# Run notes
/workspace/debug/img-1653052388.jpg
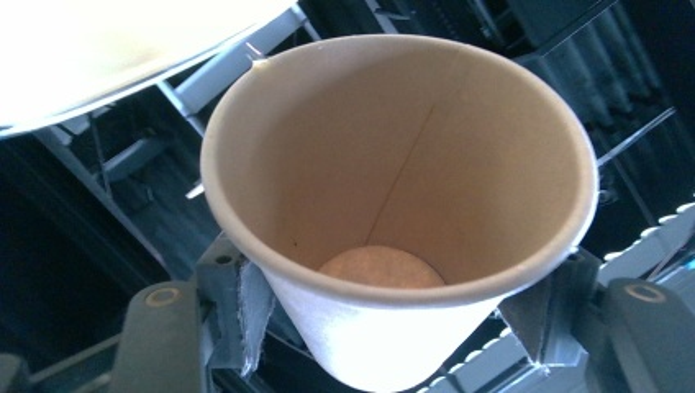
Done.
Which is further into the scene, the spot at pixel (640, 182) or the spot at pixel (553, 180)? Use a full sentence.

As for the spot at pixel (640, 182) and the spot at pixel (553, 180), the farther away is the spot at pixel (640, 182).

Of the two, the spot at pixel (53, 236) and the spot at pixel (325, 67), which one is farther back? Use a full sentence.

As for the spot at pixel (53, 236) and the spot at pixel (325, 67), the farther away is the spot at pixel (53, 236).

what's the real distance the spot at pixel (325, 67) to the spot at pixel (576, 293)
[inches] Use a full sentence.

The Euclidean distance from the spot at pixel (325, 67) to the spot at pixel (576, 293) measures 2.9 inches.

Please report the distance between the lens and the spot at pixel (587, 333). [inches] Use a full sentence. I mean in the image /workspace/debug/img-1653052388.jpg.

From where the picture was taken, the spot at pixel (587, 333) is about 2.7 inches away.

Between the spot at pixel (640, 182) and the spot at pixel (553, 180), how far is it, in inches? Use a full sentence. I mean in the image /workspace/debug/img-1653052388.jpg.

The 3D distance between the spot at pixel (553, 180) and the spot at pixel (640, 182) comes to 108.8 inches.

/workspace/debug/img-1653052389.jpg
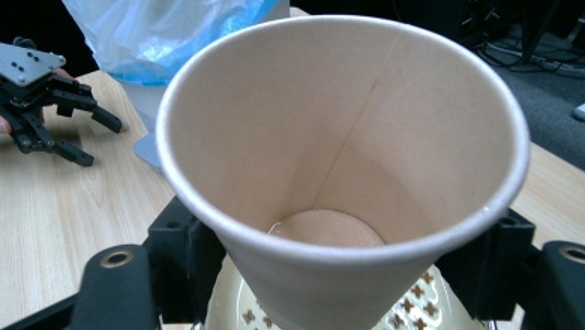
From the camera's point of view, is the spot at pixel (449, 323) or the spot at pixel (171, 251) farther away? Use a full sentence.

Of the spot at pixel (171, 251) and the spot at pixel (449, 323), the camera is farther from the spot at pixel (449, 323).

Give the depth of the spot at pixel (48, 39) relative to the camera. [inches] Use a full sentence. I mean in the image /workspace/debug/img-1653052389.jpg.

The spot at pixel (48, 39) appears at a camera distance of 49.0 inches.

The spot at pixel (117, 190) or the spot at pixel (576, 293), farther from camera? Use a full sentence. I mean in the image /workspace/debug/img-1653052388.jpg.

Looking at the spot at pixel (117, 190) and the spot at pixel (576, 293), the one further back is the spot at pixel (117, 190).

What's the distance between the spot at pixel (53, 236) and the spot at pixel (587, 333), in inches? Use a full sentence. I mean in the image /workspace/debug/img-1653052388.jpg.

The actual distance between the spot at pixel (53, 236) and the spot at pixel (587, 333) is close to 51.7 inches.

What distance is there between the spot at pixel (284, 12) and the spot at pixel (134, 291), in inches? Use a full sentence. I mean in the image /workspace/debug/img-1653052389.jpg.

The spot at pixel (284, 12) and the spot at pixel (134, 291) are 13.5 inches apart.

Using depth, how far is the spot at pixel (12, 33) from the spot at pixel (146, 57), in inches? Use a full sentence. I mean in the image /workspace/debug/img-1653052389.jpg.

Going straight from the spot at pixel (12, 33) to the spot at pixel (146, 57) covers 52.8 inches.

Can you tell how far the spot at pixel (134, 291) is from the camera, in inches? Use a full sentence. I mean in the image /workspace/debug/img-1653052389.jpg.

In camera coordinates, the spot at pixel (134, 291) has a depth of 2.2 inches.

